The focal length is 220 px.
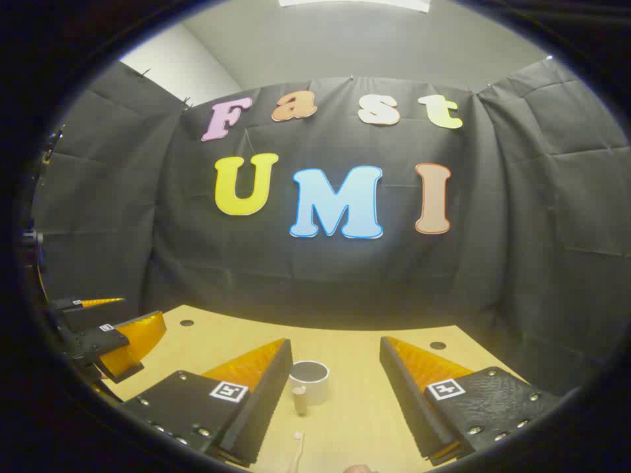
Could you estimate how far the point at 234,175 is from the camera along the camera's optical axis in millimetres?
860

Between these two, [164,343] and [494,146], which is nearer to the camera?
[164,343]

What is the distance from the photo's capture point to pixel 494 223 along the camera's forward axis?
0.59m

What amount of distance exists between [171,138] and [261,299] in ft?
3.97

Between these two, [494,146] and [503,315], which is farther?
[494,146]

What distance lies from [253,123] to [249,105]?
0.588ft

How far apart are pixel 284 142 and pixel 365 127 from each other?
0.33m

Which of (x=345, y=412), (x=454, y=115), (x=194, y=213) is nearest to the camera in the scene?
(x=345, y=412)

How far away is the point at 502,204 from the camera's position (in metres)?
0.57

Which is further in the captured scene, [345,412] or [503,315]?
[503,315]

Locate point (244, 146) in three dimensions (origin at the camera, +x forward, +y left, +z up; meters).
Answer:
(0.867, 0.325, 0.464)

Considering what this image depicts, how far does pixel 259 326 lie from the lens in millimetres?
631

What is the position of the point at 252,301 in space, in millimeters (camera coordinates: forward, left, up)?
(816, 259, -290)

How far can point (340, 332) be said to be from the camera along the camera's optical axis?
23.75 inches

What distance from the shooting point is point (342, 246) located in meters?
0.74

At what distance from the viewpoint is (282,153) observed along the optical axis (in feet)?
2.68

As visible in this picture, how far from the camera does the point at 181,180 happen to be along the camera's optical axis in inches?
37.49

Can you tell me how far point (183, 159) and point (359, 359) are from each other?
4.254 ft

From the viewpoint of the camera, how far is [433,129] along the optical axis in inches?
26.66

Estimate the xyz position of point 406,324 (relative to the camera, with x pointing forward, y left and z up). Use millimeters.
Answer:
(678, -331, -361)

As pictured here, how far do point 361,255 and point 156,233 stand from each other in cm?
106.6

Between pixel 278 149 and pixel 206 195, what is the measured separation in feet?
1.30

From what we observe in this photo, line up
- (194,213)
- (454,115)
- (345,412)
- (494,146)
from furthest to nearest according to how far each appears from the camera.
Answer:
1. (194,213)
2. (454,115)
3. (494,146)
4. (345,412)
